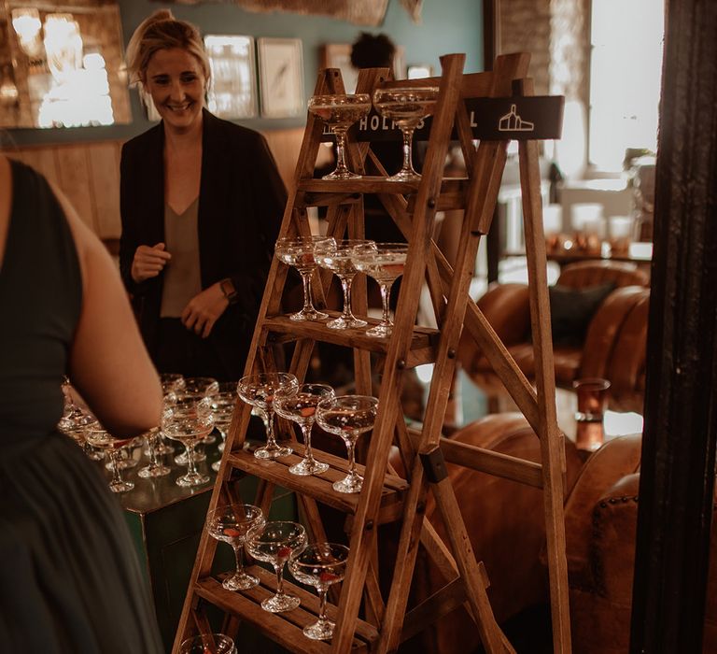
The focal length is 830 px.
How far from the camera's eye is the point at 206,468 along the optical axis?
2.23m

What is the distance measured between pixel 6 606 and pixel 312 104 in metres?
1.12

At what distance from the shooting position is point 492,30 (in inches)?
123

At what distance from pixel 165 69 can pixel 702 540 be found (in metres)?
1.98

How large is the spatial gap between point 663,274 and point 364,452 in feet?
3.91

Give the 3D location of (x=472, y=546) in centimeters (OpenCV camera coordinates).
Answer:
(31, 59, 225)

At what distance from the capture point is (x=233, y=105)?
5.45 meters

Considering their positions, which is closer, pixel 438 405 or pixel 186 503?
pixel 438 405

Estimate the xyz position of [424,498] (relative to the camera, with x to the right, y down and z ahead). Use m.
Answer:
(0.13, 0.34, 1.66)

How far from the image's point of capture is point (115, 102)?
4.32 metres

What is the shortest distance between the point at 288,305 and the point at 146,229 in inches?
57.1

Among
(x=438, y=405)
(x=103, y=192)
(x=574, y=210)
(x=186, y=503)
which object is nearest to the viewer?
(x=438, y=405)

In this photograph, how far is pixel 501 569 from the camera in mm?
2385

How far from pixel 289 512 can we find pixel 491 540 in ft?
1.85

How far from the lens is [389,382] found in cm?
154

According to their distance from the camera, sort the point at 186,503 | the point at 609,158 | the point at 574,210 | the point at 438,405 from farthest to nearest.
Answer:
the point at 609,158
the point at 574,210
the point at 186,503
the point at 438,405

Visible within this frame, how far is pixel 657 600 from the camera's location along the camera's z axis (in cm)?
145

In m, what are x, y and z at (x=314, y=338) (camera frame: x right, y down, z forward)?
(-0.09, 0.02, 1.74)

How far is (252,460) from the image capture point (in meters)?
1.81

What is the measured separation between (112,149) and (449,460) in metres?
3.19

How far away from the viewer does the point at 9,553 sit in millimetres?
1080

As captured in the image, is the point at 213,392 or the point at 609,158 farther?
the point at 609,158

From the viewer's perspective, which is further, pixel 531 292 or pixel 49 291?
pixel 531 292
